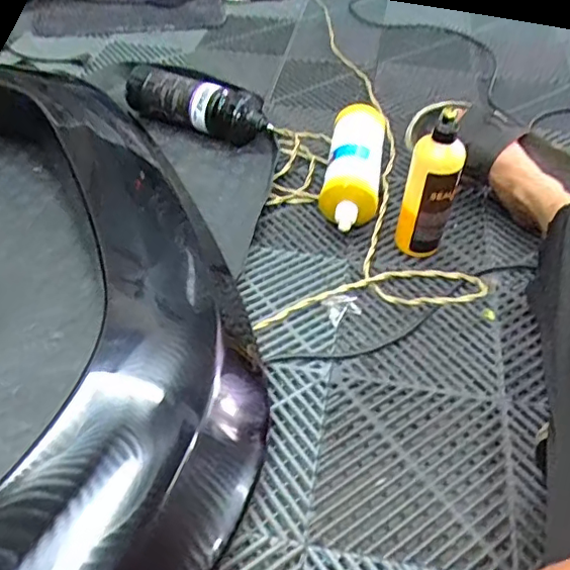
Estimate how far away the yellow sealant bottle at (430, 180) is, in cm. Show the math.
Edges: (453, 104), (415, 257)
Actual size ≈ 21.0 cm
Size in pixels = √((453 − 415)² + (257 − 104)²) = 158 px
Focal length ≈ 580 px
Distance = focal length × actual size / size in pixels = 580 × 21.0 / 158 = 77.1 cm
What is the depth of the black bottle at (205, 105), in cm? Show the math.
Edges: (126, 81), (268, 126)
Actual size ≈ 25.4 cm
Size in pixels = √((268 − 126)² + (126 − 81)²) = 149 px
Distance = focal length × actual size / size in pixels = 580 × 25.4 / 149 = 98.9 cm
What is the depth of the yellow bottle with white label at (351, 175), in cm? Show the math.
Edges: (359, 103), (344, 232)
Actual size ≈ 19.9 cm
Size in pixels = √((359 − 344)² + (232 − 103)²) = 130 px
Distance = focal length × actual size / size in pixels = 580 × 19.9 / 130 = 88.8 cm
